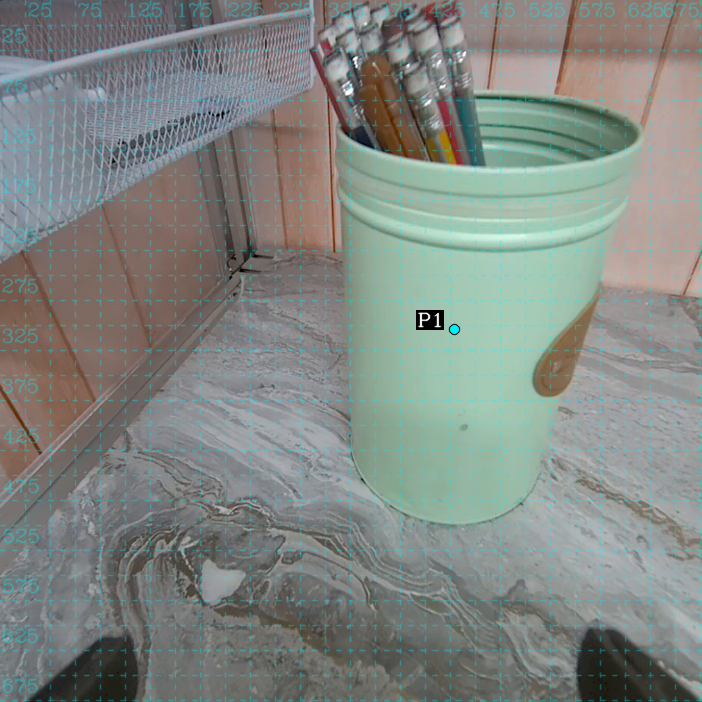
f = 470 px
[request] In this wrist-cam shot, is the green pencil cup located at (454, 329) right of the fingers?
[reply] Yes
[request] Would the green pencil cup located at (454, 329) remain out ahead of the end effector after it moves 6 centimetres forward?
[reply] Yes
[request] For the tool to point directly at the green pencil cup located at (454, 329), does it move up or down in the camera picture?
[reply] Up
